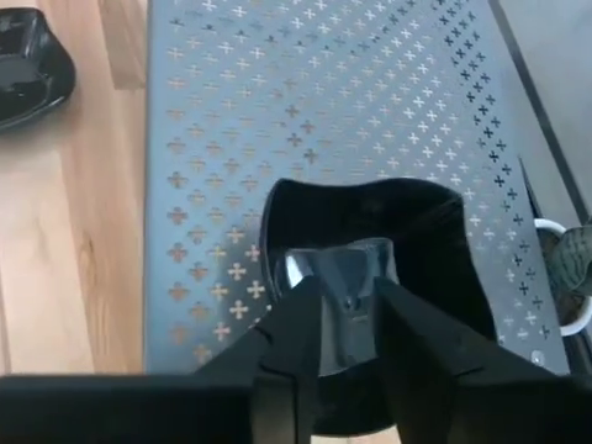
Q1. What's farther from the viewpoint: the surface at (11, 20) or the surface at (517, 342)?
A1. The surface at (11, 20)

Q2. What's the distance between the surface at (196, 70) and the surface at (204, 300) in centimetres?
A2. Around 10.8 centimeters

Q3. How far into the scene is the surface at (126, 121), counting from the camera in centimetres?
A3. Around 31.4 centimeters

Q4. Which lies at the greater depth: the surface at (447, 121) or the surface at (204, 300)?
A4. The surface at (447, 121)

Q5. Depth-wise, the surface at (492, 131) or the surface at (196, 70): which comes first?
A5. The surface at (196, 70)

